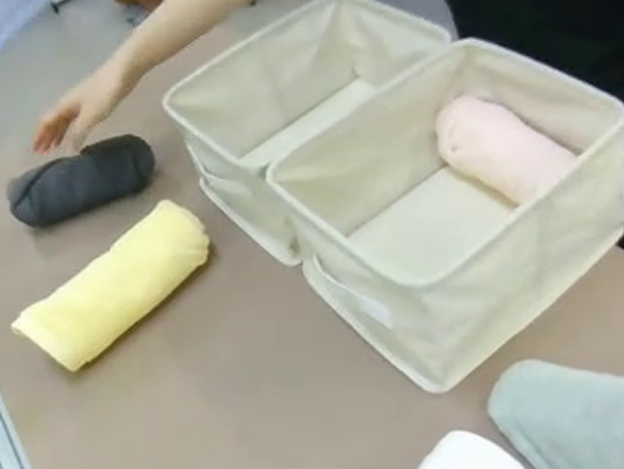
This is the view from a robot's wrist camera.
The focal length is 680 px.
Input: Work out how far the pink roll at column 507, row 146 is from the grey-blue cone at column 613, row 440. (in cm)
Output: 34.5 cm
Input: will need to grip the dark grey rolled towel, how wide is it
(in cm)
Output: 7.9 cm
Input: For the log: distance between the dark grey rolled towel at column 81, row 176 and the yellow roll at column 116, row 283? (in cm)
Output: 22.8 cm
